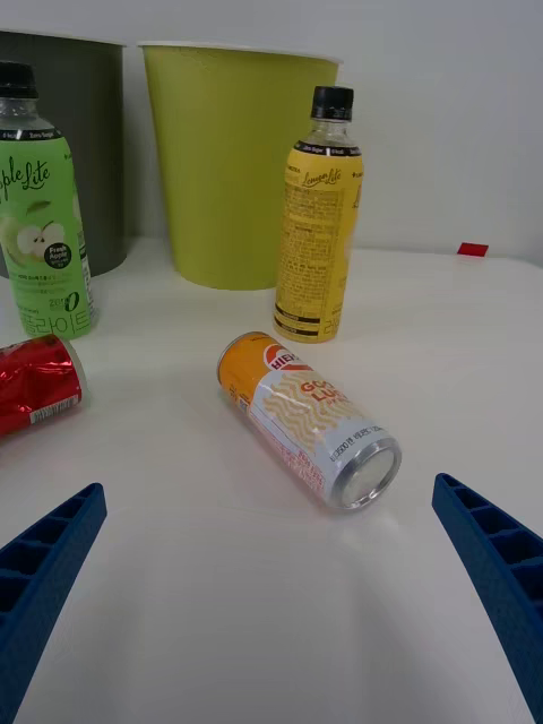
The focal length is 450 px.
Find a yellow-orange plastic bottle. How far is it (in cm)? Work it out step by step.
Position in the image: (322, 179)
Edges: (303, 340), (335, 87)
Apparent size = sqrt((335 - 303)^2 + (340 - 87)^2) = 255 px
True size: about 20.3 cm
Depth = focal length * true size / apparent size = 450 * 20.3 / 255 = 35.8 cm
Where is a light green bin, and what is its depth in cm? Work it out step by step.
Position in the image: (225, 139)
Edges: (219, 288), (240, 48)
Apparent size = sqrt((240 - 219)^2 + (288 - 48)^2) = 241 px
True size: about 22.8 cm
Depth = focal length * true size / apparent size = 450 * 22.8 / 241 = 42.6 cm
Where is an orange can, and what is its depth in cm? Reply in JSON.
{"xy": [339, 454], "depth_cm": 23.2}
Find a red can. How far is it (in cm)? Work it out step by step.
Position in the image: (42, 378)
Edges: (21, 343), (46, 417)
Apparent size = sqrt((46 - 21)^2 + (417 - 343)^2) = 78 px
True size: about 5.1 cm
Depth = focal length * true size / apparent size = 450 * 5.1 / 78 = 29.4 cm
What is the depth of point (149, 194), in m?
0.605
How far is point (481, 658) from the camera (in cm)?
19.5
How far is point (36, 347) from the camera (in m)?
0.288
